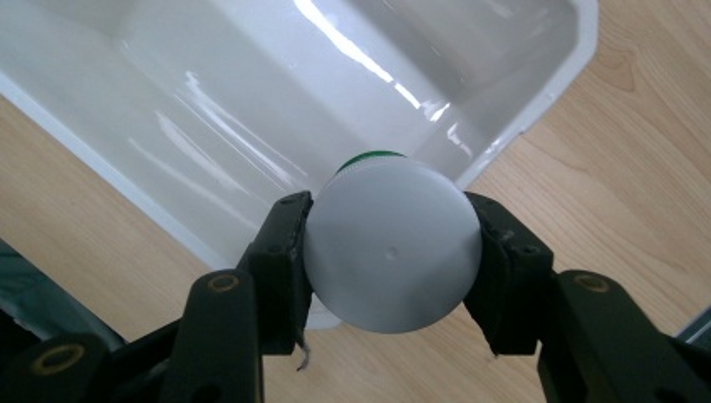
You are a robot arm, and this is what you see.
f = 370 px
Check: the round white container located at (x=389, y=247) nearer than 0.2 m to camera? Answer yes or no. yes
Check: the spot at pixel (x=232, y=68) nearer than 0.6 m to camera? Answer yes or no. yes
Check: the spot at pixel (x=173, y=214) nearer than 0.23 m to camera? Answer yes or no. yes
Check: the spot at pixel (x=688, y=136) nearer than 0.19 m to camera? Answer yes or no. no
